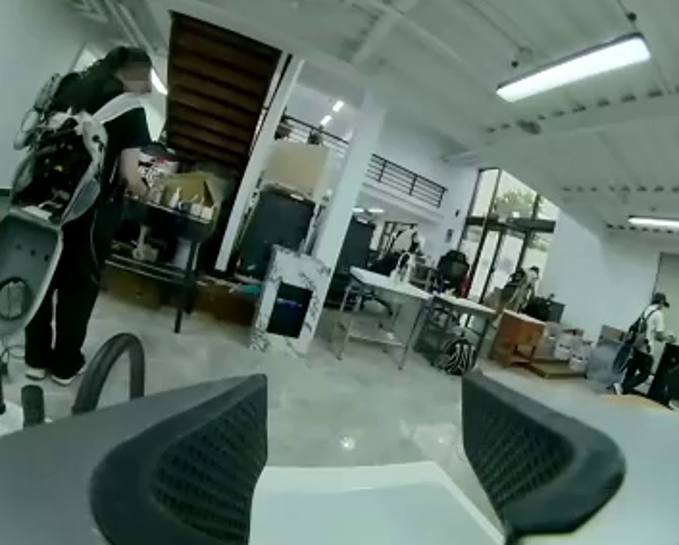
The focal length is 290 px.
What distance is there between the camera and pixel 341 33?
7.337ft

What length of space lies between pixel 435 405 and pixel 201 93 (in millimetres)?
4320

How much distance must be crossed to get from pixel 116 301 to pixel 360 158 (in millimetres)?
2529

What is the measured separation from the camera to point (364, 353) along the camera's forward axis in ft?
9.757

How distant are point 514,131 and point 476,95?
2.450 feet

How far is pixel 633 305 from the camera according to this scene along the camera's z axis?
3645 millimetres

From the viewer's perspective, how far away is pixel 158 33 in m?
2.639

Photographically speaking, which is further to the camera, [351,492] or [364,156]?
[364,156]

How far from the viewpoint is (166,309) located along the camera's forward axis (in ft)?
7.846

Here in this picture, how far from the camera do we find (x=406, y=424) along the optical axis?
6.178 feet

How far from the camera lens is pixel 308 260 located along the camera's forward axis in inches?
90.34

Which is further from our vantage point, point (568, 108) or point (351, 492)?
point (568, 108)

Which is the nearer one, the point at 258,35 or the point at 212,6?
the point at 212,6

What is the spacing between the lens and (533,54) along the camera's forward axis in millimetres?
1607

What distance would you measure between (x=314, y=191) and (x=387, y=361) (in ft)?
7.879

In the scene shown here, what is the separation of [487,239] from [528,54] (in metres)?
3.568

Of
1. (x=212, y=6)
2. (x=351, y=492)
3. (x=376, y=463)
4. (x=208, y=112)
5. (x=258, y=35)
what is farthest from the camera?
(x=208, y=112)

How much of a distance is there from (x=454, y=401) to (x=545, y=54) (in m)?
2.991

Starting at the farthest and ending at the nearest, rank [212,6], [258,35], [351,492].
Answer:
[258,35], [212,6], [351,492]

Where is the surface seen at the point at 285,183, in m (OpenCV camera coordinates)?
(-0.801, -1.284, 4.110)

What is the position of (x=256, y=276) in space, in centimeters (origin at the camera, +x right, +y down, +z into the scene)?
(-81.7, 4.4, 285.0)

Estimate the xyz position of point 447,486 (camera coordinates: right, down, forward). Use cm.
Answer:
(25.0, 53.1, 60.7)

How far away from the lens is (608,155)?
234.2 cm
